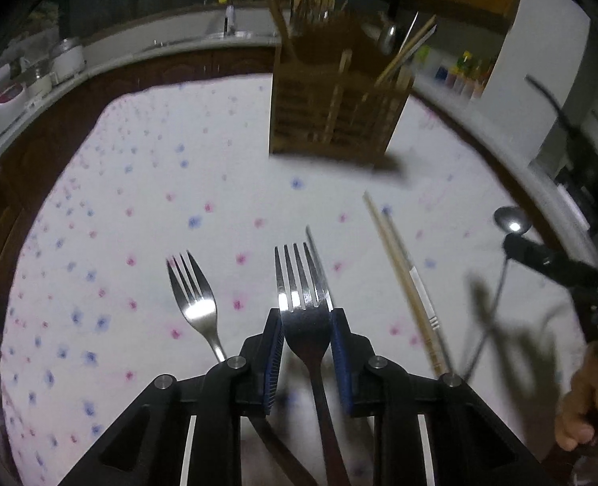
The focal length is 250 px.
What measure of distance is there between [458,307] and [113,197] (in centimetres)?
36.3

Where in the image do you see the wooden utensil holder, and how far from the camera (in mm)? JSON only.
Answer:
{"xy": [335, 108], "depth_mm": 223}

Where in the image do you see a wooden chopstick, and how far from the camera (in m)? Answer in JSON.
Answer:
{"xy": [403, 284], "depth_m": 0.190}

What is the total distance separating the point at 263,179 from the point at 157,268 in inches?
5.39

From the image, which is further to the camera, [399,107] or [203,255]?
[399,107]

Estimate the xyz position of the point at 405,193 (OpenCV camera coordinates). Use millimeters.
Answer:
(125, -59, 268)

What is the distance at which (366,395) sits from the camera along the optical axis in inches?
2.44

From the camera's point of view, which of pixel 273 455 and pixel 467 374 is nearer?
pixel 273 455

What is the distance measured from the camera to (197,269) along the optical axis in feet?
0.572

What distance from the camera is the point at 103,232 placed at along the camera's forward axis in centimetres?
18.1

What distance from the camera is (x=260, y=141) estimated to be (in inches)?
11.49

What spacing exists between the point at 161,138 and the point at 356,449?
400 millimetres

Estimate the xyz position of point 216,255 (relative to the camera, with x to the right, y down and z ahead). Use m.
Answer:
(-0.064, 0.009, 0.185)

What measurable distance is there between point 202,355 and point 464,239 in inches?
11.05

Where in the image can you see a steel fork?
(306, 325)

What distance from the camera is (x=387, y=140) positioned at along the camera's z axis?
25.1 centimetres

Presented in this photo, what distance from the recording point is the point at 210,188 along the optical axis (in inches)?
9.04

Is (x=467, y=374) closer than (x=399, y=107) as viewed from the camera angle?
Yes

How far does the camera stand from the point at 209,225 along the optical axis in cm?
20.2

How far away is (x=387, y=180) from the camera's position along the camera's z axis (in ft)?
0.912
